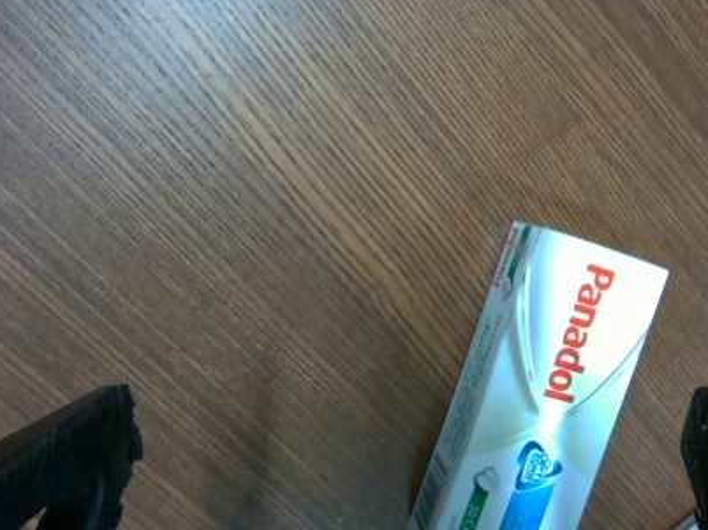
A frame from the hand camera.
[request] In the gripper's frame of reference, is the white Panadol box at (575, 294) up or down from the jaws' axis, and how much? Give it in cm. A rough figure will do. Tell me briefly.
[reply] Go 4 cm down.
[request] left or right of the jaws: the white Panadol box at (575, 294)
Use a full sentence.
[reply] Relative to my fingers, the white Panadol box is on my right.
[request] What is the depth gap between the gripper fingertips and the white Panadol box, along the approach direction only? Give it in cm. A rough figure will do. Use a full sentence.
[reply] Along where the gripper points, the separation between its tips and the white Panadol box is 9 cm.
